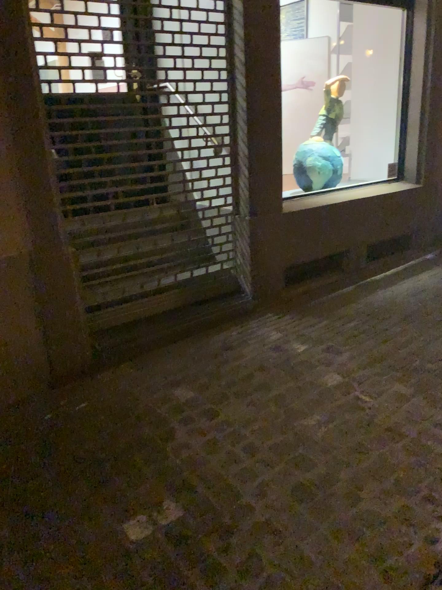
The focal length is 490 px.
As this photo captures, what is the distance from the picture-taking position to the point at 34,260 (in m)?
2.36

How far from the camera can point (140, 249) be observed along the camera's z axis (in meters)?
2.90

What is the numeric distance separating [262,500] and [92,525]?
0.61 m

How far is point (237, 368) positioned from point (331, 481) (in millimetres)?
907

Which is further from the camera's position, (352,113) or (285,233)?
(352,113)

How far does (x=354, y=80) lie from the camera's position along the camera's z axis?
169 inches

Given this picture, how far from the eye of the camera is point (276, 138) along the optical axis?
3023 mm

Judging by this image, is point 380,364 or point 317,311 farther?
point 317,311

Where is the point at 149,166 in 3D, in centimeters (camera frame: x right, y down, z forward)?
(-41, -71, 282)

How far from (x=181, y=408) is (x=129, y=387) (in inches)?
14.1

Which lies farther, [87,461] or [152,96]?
[152,96]

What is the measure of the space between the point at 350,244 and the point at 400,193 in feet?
2.21

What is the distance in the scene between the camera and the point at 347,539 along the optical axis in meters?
1.59

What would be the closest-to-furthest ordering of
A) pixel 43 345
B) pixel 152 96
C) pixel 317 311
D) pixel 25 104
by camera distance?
pixel 25 104
pixel 43 345
pixel 152 96
pixel 317 311

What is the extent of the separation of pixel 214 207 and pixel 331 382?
1.36 metres

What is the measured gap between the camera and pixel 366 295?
3.41m

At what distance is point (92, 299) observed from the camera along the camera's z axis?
280 centimetres

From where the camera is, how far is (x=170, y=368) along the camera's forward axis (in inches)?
105

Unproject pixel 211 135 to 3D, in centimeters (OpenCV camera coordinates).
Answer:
(-5, -95, 304)

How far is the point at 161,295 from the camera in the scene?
306cm

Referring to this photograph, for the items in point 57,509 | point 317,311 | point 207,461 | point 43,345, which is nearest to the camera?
point 57,509

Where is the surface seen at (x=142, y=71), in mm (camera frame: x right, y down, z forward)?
(-421, -1182, 2662)

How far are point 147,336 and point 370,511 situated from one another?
1.60 meters
